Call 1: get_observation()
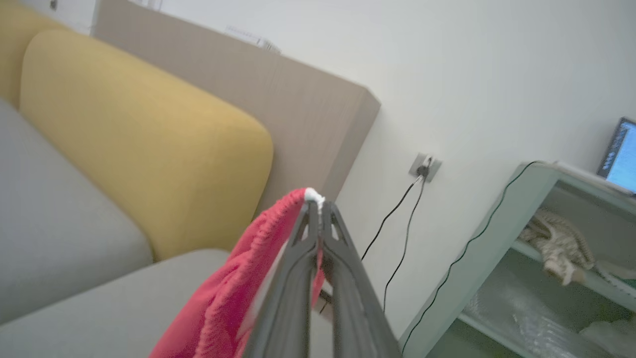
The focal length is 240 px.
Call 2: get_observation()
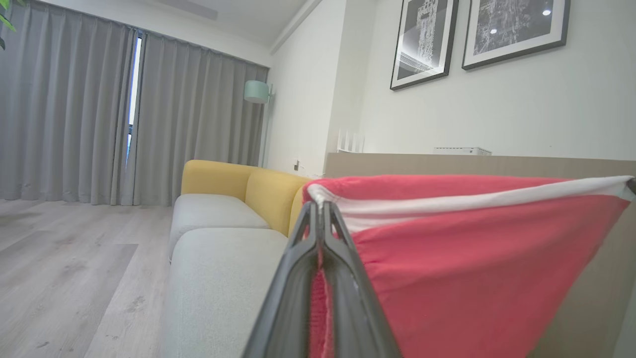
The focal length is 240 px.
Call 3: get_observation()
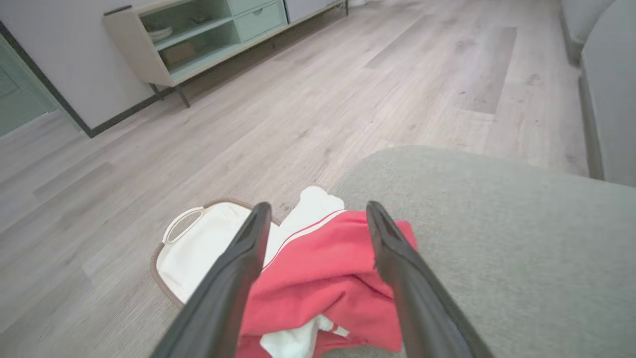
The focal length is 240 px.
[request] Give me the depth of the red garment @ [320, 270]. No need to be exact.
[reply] 16 cm
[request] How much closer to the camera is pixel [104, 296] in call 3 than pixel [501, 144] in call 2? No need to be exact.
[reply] 40 cm
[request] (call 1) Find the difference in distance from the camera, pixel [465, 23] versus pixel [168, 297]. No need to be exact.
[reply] 39 cm
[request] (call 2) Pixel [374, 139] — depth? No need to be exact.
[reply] 178 cm
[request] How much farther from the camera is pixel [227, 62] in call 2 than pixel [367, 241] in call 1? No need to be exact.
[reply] 220 cm
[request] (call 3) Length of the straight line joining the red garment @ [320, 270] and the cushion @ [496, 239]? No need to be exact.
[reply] 16 cm
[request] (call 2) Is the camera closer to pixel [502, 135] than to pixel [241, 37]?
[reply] yes
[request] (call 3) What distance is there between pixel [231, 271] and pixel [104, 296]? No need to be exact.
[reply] 86 cm
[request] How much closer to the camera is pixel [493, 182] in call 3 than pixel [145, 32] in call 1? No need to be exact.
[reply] 67 cm
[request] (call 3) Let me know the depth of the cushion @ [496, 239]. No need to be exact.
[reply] 21 cm
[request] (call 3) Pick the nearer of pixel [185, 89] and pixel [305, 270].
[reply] pixel [305, 270]
